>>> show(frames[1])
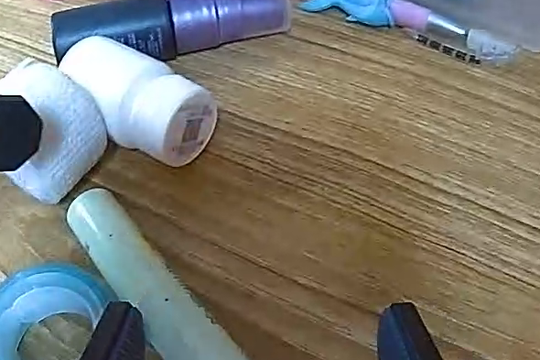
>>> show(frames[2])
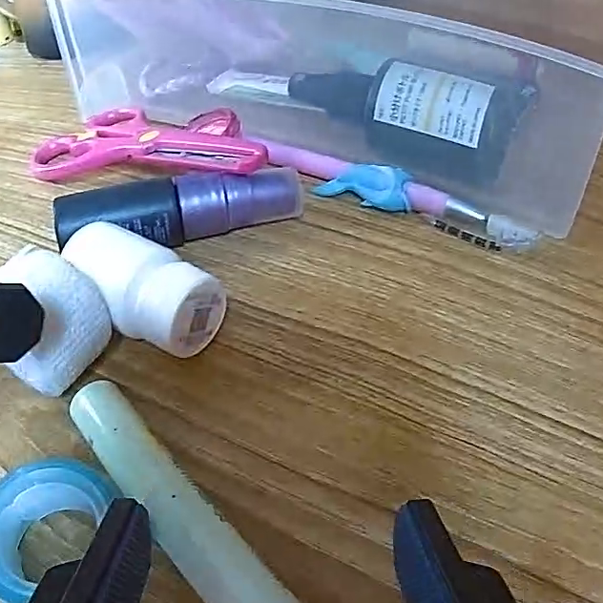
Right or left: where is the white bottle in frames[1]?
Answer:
Left.
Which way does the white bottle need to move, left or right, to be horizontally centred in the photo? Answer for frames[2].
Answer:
Right.
